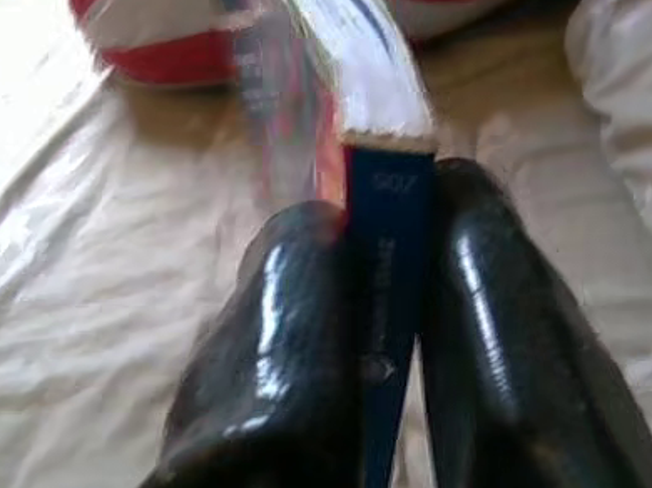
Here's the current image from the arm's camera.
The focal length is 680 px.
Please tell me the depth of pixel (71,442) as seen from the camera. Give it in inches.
approximately 20.7 in
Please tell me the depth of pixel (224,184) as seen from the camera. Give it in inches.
approximately 29.0 in
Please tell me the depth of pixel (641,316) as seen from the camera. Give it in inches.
approximately 19.0 in
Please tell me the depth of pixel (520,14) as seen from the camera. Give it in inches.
approximately 32.2 in
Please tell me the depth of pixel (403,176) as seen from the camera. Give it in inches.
approximately 3.1 in
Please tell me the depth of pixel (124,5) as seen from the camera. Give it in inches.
approximately 31.6 in
